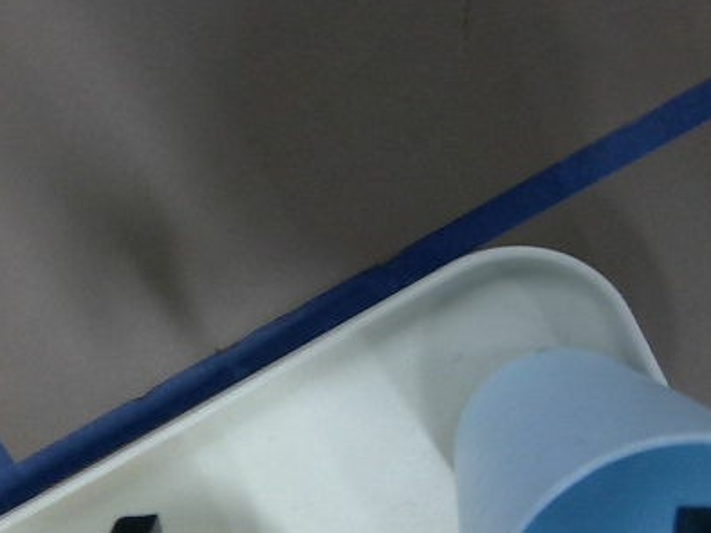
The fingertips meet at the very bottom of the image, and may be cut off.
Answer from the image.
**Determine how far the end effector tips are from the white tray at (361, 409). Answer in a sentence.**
Measured from the fingertips, the white tray at (361, 409) is 7.3 centimetres away.

